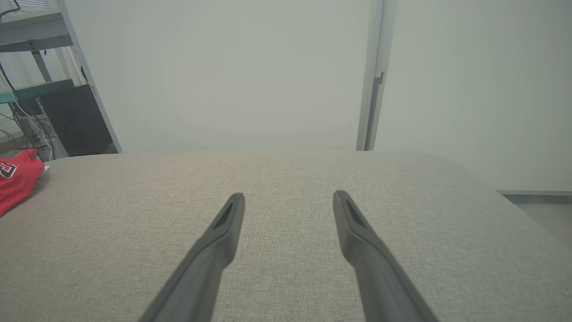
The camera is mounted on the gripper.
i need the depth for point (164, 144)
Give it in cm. 90.3 centimeters.
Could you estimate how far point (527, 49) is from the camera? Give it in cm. 60.7 centimeters.
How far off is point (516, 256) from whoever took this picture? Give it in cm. 24.0 centimeters.
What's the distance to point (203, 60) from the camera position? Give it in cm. 72.5 centimeters.
